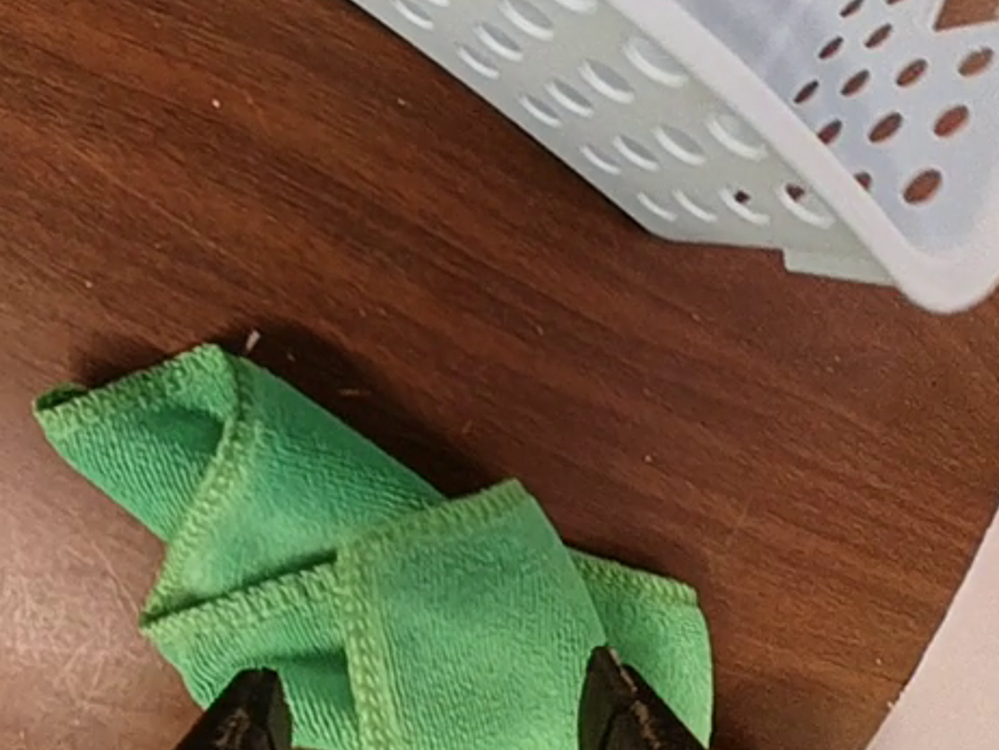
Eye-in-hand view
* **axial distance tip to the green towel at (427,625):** 2.9 centimeters
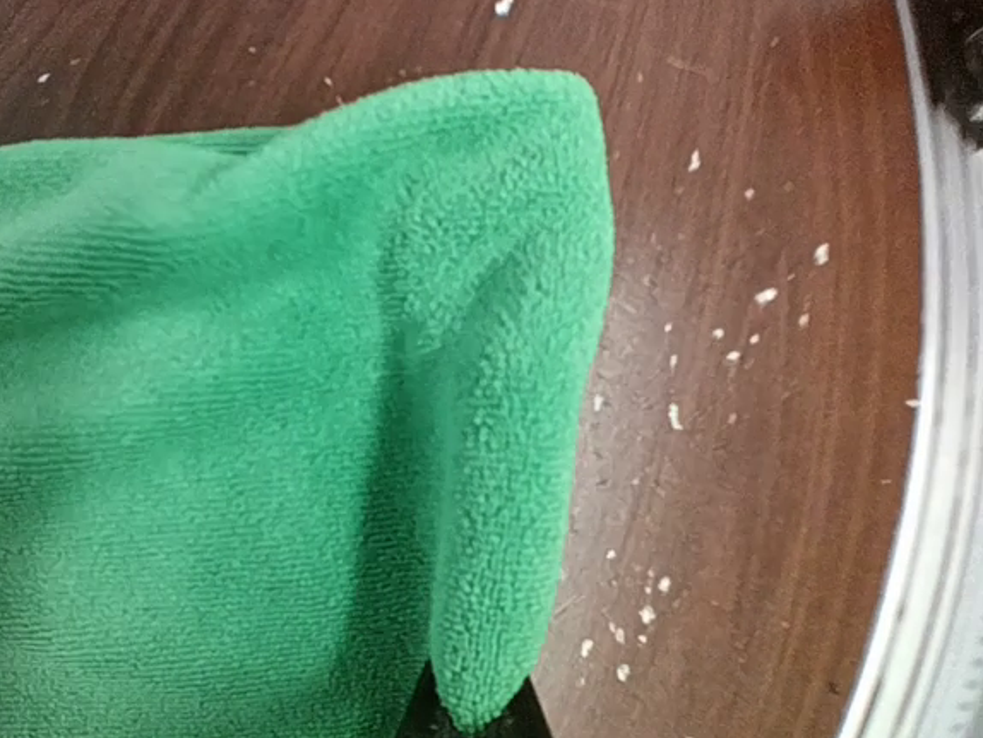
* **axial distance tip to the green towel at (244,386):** 1.8 centimeters
